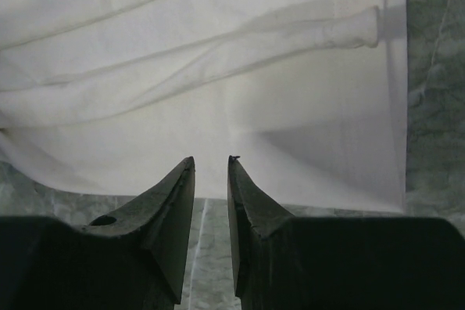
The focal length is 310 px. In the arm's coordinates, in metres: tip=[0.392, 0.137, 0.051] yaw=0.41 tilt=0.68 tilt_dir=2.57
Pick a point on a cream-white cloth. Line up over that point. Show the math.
Cream-white cloth: at (123, 59)
Spot straight below the gripper: (238, 140)
Error right in the picture ≈ -0.078 m
Error up in the picture ≈ 0.044 m
Picture right, in the arm's axes = (cos(yaw), sin(yaw)) = (cos(0.41), sin(0.41)) = (0.917, 0.399)
Picture up, in the arm's axes = (-sin(yaw), cos(yaw)) = (-0.399, 0.917)
Move = error right · picture right + error up · picture up = -0.078 · (0.917, 0.399) + 0.044 · (-0.399, 0.917) = (-0.089, 0.009) m
Goal = tip + move = (0.392, 0.137) + (-0.089, 0.009) = (0.303, 0.146) m
Length of the move = √((-0.089)² + 0.009²) = 0.089 m
Lined up before the move (within 0.02 m)? 0.089 ≥ 0.02, so no
